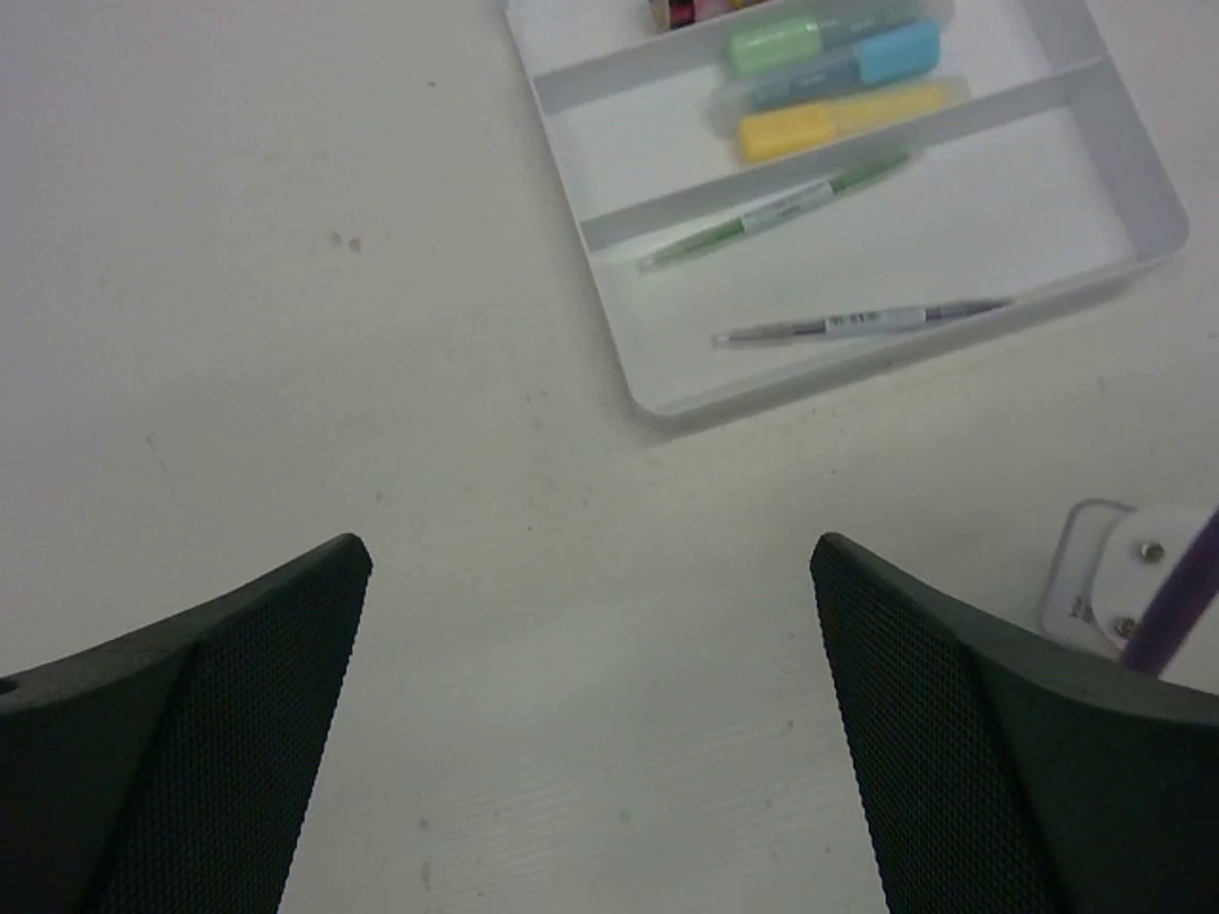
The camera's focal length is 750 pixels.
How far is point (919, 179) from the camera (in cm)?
37.4
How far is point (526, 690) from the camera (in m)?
0.346
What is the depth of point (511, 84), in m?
0.395
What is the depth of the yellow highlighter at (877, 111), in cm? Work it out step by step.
Real size ≈ 12.1 cm
Opposite edges: (739, 142), (968, 91)
Size in the image = √((968 − 739)² + (142 − 91)²) = 235 px
Distance = focal length × real size ÷ size in the image = 750 × 12.1 ÷ 235 = 38.6 cm
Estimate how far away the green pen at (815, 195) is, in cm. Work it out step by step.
Real size ≈ 14.9 cm
Opposite edges: (641, 269), (910, 155)
Size in the image = √((910 − 641)² + (269 − 155)²) = 292 px
Distance = focal length × real size ÷ size in the image = 750 × 14.9 ÷ 292 = 38.3 cm
